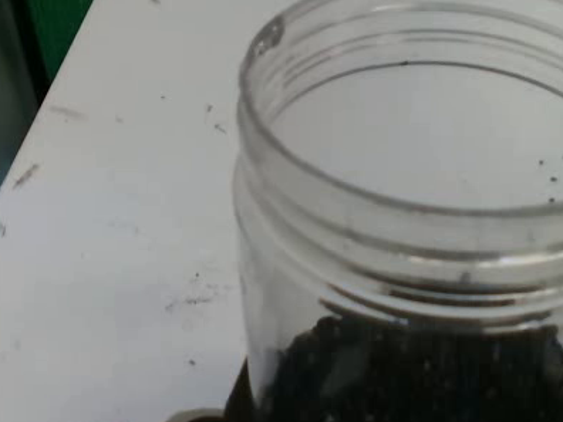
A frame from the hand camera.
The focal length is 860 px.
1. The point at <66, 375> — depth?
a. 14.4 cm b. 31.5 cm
b. 31.5 cm
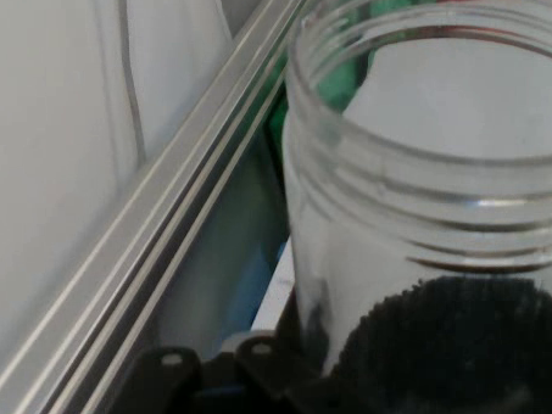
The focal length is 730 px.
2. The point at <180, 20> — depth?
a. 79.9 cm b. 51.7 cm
a. 79.9 cm
